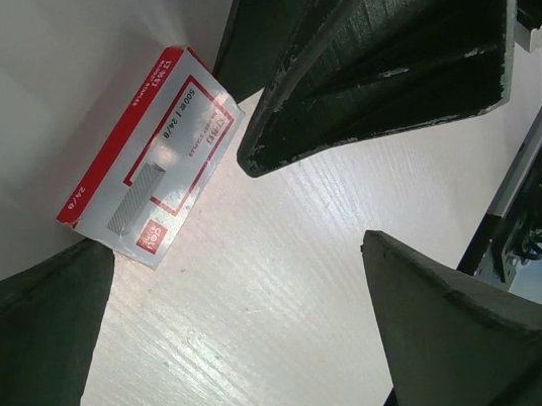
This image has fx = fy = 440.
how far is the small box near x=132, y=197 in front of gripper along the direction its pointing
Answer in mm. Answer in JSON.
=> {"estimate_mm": 8}
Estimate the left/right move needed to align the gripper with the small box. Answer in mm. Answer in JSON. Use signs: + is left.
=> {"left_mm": 34}
